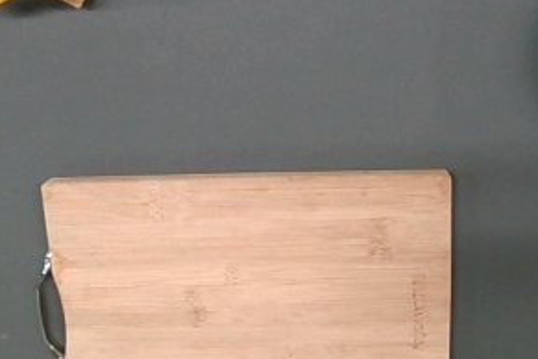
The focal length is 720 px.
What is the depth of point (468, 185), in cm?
58.1
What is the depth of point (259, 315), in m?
0.60
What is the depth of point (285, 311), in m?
0.60
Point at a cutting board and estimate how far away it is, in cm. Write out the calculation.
Position in the image: (241, 304)
Opposite edges: (63, 309), (450, 303)
Apparent size = √((450 - 63)² + (309 - 303)²) = 387 px
True size ≈ 32.3 cm
Depth = focal length × true size / apparent size = 720 × 32.3 / 387 = 60.1 cm
